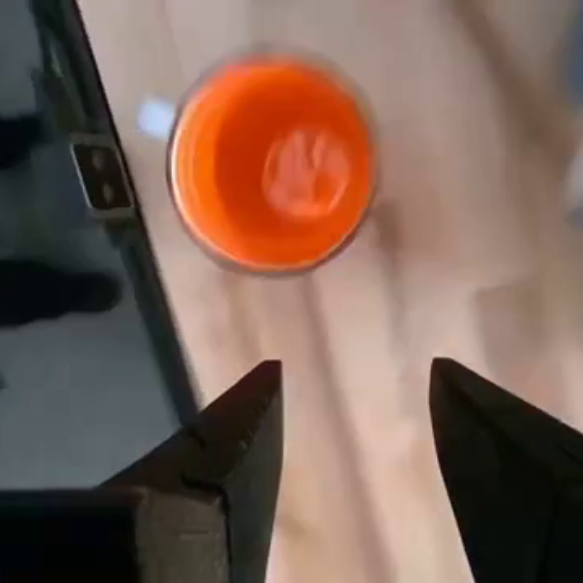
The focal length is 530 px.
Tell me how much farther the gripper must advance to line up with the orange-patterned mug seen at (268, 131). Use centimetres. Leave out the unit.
13.0
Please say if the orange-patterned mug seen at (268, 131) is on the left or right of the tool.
left
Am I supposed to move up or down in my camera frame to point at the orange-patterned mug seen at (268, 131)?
up
